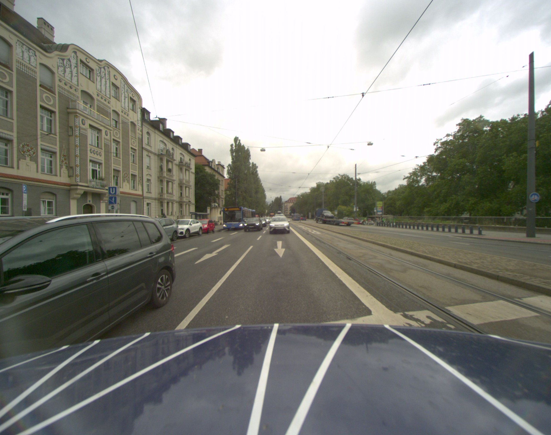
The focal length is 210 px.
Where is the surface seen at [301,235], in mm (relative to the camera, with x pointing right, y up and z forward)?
(1918, -1361, 16228)

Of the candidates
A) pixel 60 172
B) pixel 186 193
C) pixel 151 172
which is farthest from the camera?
pixel 186 193

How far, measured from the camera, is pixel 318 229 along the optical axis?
847 inches

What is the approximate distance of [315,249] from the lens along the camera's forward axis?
31.6 ft

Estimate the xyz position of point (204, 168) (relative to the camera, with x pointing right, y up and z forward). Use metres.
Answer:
(-18.92, 12.85, 56.60)

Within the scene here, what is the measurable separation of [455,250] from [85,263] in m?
10.6

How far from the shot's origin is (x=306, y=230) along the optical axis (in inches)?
838

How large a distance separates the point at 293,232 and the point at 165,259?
1590 centimetres

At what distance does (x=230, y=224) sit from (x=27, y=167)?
1774cm

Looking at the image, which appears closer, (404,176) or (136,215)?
(136,215)

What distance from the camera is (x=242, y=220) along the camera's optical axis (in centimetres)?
2645

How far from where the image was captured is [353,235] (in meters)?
14.5

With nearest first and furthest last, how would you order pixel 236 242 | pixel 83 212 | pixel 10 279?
pixel 10 279 < pixel 236 242 < pixel 83 212

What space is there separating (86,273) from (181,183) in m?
45.8

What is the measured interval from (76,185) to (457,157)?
2684 inches

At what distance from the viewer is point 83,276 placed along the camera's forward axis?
8.10 feet

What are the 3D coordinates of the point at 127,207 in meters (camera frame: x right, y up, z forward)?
(-20.07, 1.33, 29.15)

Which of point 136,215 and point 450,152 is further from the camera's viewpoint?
point 450,152

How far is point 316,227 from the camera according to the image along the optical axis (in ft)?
83.1

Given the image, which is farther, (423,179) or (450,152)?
(423,179)

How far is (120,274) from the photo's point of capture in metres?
2.84

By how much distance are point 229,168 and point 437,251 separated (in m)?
61.4

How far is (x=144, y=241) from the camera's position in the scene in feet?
11.8
